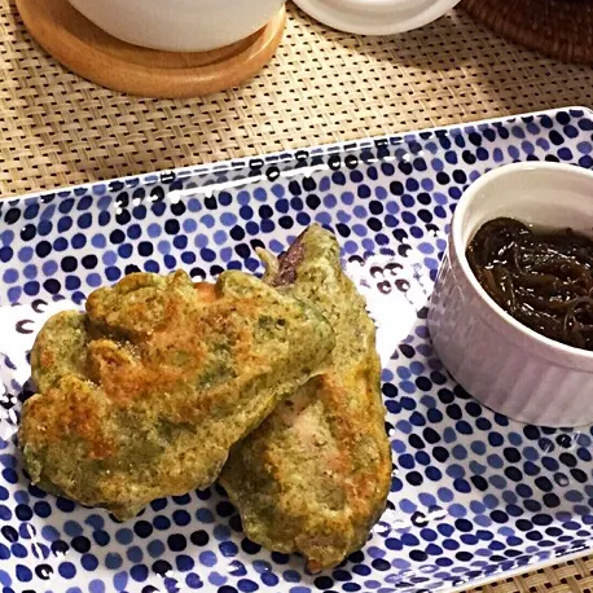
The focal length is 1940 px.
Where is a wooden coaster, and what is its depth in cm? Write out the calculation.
Pixel: (123, 55)
Endpoints: (14, 3), (250, 78)
Size in pixels = sqrt((250 - 14)^2 + (78 - 3)^2) = 248 px
Real size: about 7.7 cm
Depth = focal length * real size / size in pixels = 1940 * 7.7 / 248 = 60.2 cm
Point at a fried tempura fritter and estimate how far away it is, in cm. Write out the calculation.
Pixel: (319, 426)
Endpoints: (308, 566), (334, 240)
Size in pixels = sqrt((334 - 308)^2 + (566 - 240)^2) = 327 px
Real size: about 8.5 cm
Depth = focal length * real size / size in pixels = 1940 * 8.5 / 327 = 50.4 cm
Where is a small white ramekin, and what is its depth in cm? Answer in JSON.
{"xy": [535, 356], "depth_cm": 52.2}
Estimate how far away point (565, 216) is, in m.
0.56
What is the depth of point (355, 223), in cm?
57.9
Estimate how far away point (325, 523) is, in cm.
49.0
